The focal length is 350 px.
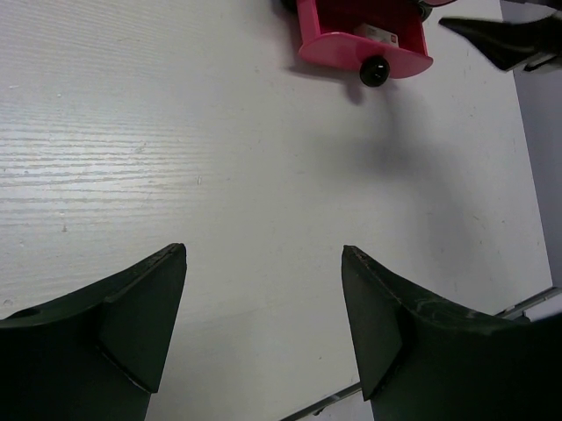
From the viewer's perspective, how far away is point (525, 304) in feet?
1.79

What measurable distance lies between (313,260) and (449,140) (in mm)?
299

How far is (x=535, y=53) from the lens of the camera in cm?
25.0

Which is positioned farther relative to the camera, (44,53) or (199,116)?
(199,116)

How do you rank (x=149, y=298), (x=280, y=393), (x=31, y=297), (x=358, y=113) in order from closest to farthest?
(x=149, y=298), (x=31, y=297), (x=280, y=393), (x=358, y=113)

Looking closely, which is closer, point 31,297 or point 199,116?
point 31,297

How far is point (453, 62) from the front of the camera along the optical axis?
51.6 cm

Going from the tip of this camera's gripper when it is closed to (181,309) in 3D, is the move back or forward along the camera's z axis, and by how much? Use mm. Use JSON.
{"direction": "forward", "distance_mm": 100}

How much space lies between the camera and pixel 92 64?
237 millimetres

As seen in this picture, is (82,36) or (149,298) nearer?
(149,298)

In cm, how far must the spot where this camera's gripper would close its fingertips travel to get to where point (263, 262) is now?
14.5

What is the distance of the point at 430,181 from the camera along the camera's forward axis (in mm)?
442

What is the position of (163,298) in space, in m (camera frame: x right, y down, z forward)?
(-0.039, 0.030, 0.122)

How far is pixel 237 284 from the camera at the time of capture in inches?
10.88

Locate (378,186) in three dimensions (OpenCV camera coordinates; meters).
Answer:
(0.115, -0.031, 0.384)

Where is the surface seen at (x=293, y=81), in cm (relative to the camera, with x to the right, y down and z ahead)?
(1.9, -13.0, 33.6)

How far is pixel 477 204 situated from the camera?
1.644 ft

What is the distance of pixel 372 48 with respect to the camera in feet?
1.08

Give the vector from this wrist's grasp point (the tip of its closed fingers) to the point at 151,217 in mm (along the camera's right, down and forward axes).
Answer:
(-83, -14, 97)

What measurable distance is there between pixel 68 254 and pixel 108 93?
11.4cm

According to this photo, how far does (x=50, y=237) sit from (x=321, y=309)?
225 millimetres

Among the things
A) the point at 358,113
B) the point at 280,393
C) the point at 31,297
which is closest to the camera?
the point at 31,297

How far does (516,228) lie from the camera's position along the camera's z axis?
0.56 metres

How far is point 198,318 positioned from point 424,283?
0.28 metres

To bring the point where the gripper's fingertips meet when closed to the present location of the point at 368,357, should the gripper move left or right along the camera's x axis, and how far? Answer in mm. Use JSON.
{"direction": "right", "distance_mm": 34}

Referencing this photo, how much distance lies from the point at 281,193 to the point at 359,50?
6.26 inches

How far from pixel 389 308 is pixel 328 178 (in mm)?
267
